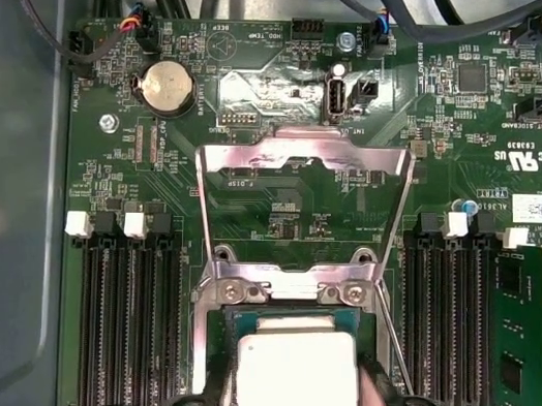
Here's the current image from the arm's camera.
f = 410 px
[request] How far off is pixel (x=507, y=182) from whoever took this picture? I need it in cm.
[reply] ~16.4 centimeters
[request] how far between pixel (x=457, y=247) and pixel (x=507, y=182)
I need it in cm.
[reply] ~3.8 centimeters
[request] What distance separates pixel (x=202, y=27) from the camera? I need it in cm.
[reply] ~16.6 centimeters
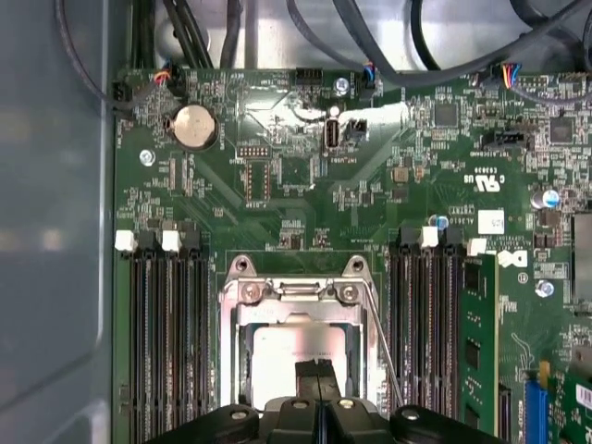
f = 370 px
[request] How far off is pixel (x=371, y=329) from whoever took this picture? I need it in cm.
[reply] ~17.4 centimeters
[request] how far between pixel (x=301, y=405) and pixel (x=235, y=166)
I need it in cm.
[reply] ~11.2 centimeters
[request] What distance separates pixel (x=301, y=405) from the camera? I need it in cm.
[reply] ~10.7 centimeters
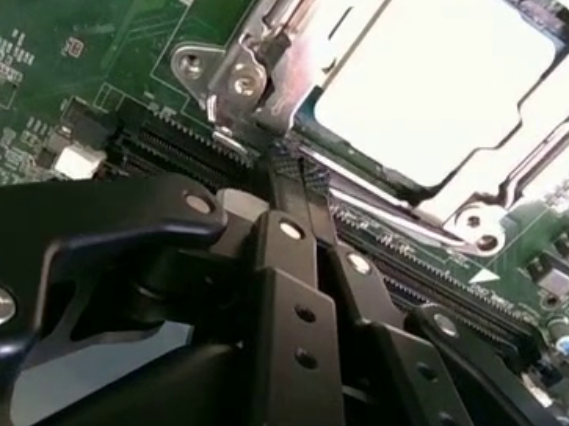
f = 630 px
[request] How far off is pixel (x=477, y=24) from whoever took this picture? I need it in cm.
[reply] ~13.5 centimeters
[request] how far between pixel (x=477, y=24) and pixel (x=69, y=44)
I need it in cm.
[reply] ~9.1 centimeters
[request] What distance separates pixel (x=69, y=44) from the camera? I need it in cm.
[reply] ~14.3 centimeters
